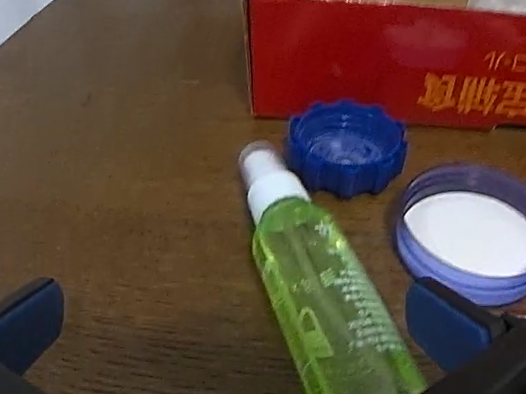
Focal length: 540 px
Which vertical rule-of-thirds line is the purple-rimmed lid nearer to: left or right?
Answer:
right
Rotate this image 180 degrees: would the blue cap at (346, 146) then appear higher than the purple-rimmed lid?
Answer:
no
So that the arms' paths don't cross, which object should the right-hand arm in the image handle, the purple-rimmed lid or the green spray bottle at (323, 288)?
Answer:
the purple-rimmed lid
